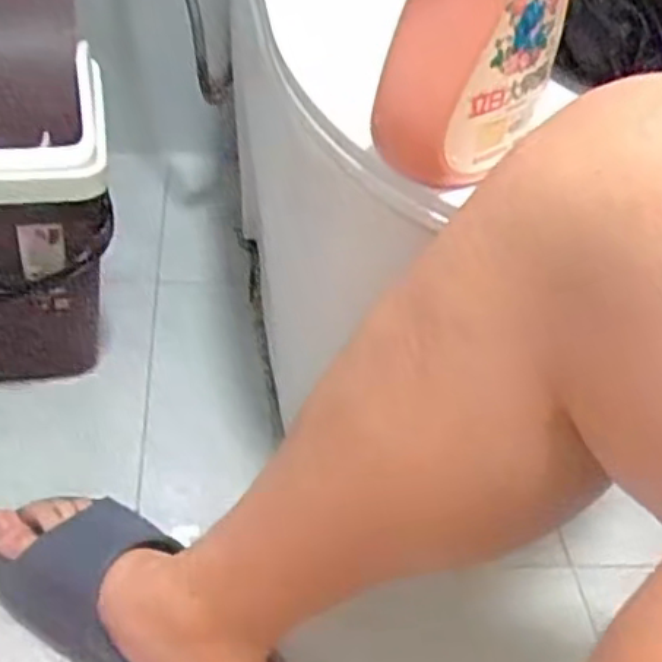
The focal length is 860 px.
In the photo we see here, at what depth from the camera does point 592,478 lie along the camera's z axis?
1.365 feet

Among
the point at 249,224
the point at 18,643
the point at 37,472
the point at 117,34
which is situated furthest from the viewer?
the point at 117,34

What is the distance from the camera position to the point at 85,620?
681 mm

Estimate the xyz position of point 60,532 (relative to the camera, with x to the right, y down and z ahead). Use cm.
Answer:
(-21.7, 16.2, 69.6)

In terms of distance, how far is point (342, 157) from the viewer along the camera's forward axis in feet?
1.727

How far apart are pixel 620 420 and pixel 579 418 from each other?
0.059 feet

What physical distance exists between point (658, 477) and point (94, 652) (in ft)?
1.558

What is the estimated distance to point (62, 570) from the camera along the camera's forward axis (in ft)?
2.263

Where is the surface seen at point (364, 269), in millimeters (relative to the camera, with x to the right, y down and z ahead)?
(22, -41, 575)

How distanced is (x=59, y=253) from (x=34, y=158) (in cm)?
10.2

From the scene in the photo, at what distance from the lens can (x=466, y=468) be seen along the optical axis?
423mm

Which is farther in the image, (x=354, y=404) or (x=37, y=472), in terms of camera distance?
(x=37, y=472)

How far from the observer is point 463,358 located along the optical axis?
39.9cm

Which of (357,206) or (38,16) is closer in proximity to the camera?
(357,206)

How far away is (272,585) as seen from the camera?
54.1 cm

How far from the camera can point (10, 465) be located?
2.700 ft

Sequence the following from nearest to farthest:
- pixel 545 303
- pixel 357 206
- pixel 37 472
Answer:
pixel 545 303 < pixel 357 206 < pixel 37 472

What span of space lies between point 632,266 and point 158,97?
1.017 meters

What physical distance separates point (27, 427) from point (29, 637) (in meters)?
0.228

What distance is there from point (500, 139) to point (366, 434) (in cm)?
18.2

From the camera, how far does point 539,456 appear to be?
0.402 metres

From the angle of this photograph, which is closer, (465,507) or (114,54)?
(465,507)

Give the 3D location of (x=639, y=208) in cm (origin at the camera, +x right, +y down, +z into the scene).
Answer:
(11.5, -4.6, 32.4)
